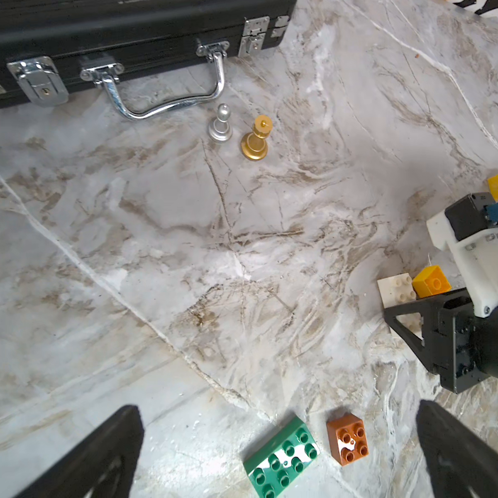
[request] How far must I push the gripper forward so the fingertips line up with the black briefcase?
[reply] Around 17.5 cm
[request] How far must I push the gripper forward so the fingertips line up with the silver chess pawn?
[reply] Around 24.7 cm
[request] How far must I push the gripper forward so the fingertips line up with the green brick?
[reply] Around 8.1 cm
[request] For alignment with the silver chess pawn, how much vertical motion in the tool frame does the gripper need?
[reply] Up by 7.2 cm
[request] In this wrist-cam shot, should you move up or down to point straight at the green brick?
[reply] Down
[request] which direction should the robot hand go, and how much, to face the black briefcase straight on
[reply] Left by 18.4 cm; up by 12.2 cm
